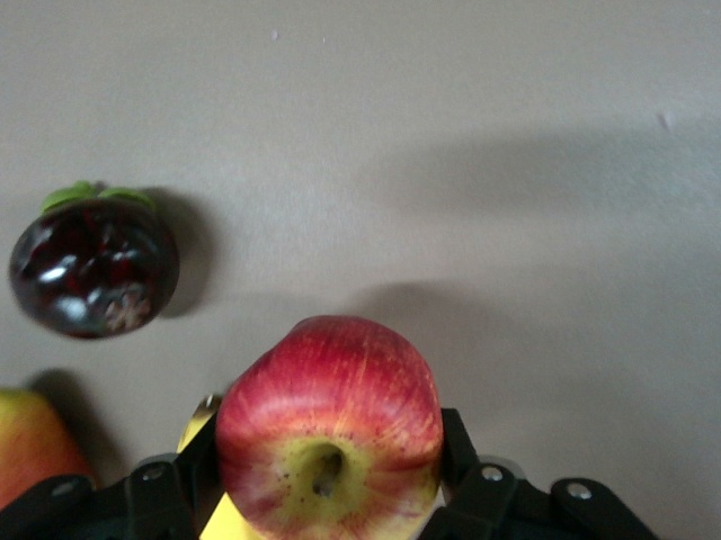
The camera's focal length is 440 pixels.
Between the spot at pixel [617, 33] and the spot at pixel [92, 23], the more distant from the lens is the spot at pixel [92, 23].
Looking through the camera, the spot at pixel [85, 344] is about 225 mm away.
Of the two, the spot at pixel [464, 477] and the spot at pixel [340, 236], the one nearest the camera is the spot at pixel [464, 477].
